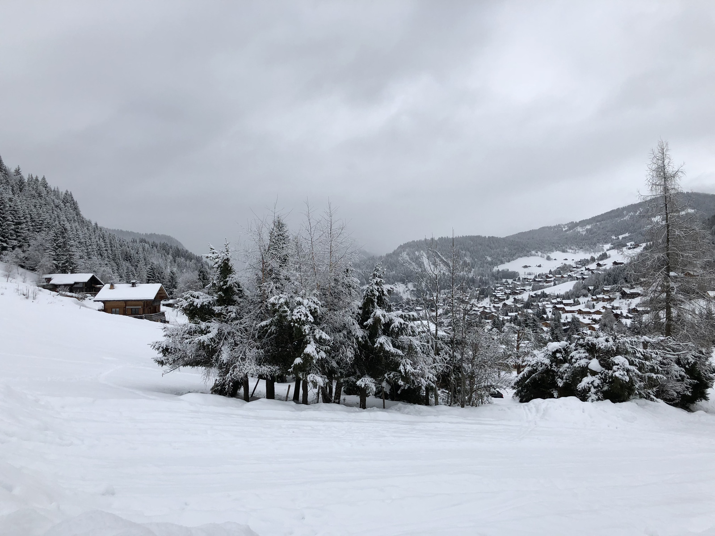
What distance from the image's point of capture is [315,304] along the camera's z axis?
13.7 m

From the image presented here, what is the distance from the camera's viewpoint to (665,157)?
55.2 feet

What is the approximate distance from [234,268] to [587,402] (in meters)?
15.8

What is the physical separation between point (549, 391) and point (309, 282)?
13288mm

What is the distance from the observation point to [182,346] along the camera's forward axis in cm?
1398

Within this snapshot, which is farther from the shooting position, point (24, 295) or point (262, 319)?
point (24, 295)

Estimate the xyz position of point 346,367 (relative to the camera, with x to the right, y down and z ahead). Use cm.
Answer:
(-47, 433, 1500)

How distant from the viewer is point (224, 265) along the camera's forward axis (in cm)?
1460

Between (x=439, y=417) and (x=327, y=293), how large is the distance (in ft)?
21.9

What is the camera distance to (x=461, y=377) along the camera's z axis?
16500 millimetres

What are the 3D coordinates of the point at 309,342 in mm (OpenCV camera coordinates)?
(-1813, 2834, 13188)

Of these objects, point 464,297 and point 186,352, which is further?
point 464,297

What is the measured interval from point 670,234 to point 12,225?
90.0 m

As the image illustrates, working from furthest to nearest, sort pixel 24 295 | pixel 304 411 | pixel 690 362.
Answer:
pixel 24 295 > pixel 690 362 > pixel 304 411

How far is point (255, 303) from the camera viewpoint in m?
14.9

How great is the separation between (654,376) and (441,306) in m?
9.67

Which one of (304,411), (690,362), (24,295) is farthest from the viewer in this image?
(24,295)

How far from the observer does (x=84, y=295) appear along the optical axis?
166 ft

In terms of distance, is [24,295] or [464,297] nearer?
[464,297]

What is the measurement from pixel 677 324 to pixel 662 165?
773 centimetres

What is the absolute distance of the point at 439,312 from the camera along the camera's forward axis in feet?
60.7

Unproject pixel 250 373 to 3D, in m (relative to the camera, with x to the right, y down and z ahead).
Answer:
(-4.18, 4.13, 13.59)

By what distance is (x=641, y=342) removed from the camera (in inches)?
628
